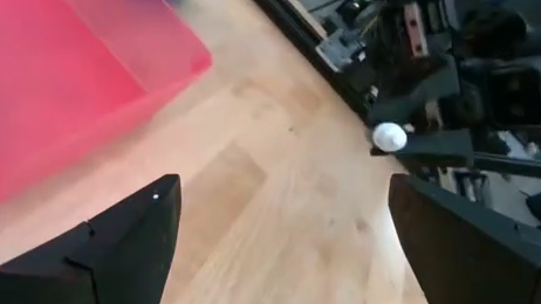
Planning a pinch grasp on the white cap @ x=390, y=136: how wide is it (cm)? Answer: 2.1 cm
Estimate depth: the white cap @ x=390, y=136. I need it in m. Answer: 0.240 m
